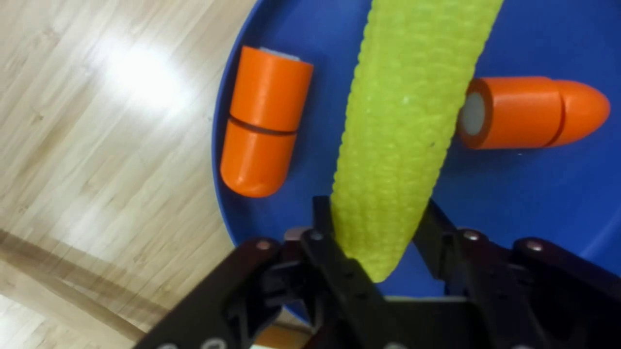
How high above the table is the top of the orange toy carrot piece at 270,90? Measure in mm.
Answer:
Its top is 31 millimetres up.
